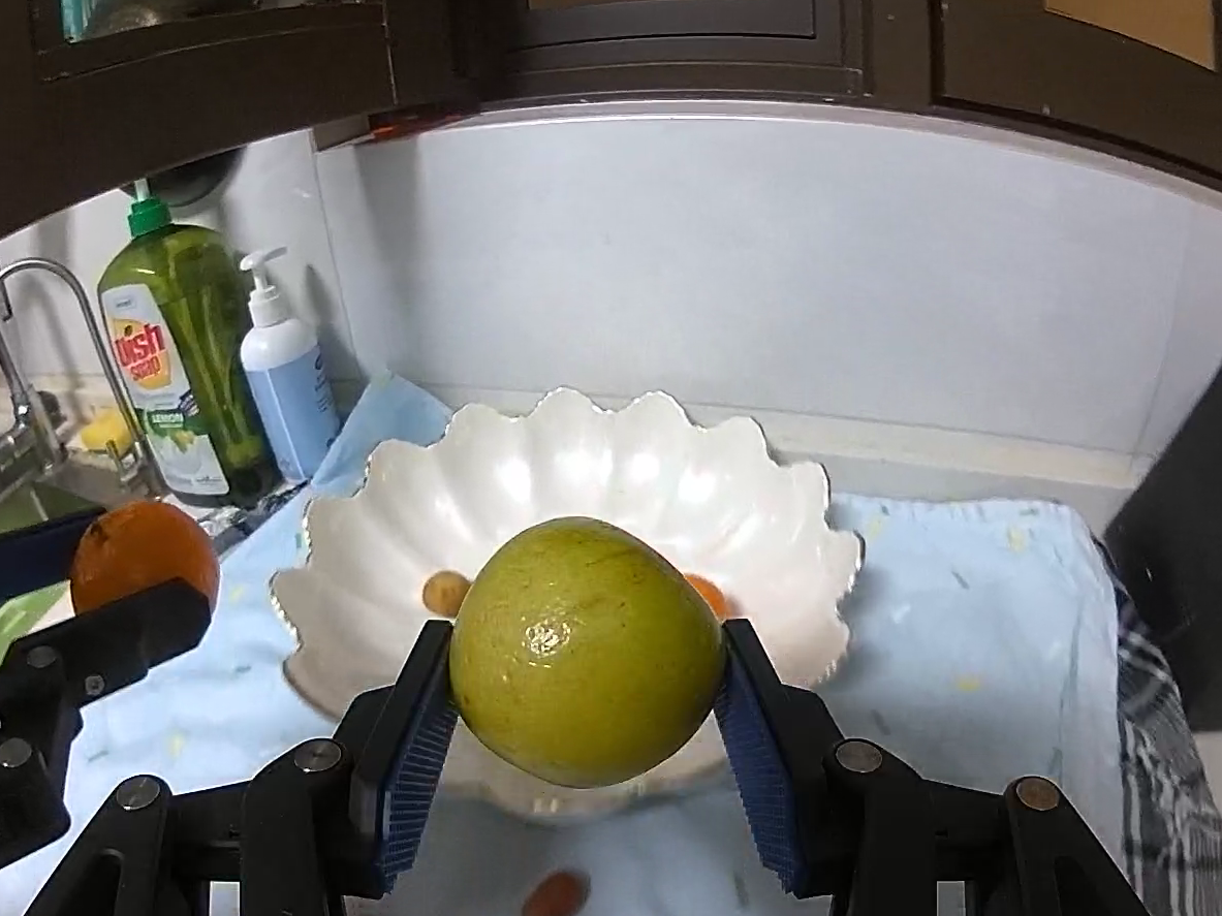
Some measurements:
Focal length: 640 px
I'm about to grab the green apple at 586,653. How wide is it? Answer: 4.4 centimeters
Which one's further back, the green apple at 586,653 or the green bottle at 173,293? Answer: the green bottle
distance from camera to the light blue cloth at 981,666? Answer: 27.6 centimeters
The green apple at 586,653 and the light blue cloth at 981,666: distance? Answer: 29.0 centimeters
